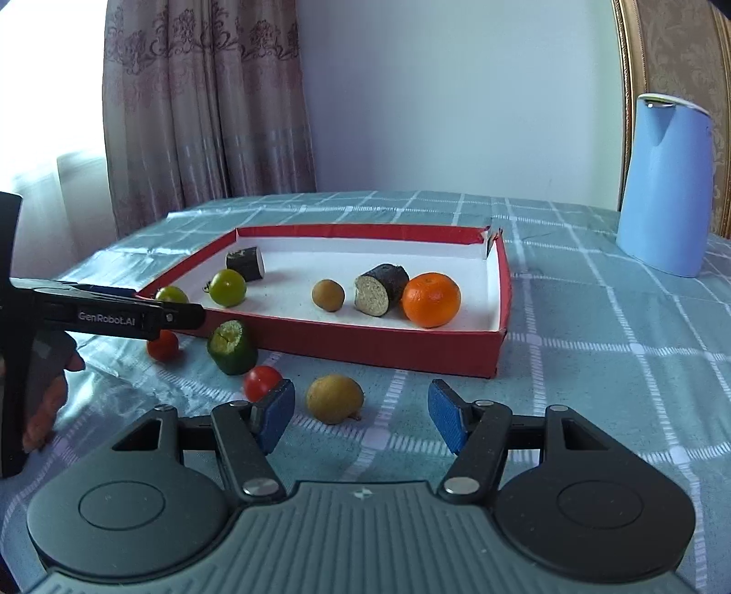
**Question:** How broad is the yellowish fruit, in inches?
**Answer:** 1.2

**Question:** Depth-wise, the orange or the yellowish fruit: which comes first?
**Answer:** yellowish fruit

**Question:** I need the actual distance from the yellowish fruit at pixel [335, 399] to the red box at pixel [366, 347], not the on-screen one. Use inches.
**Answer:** 1.8

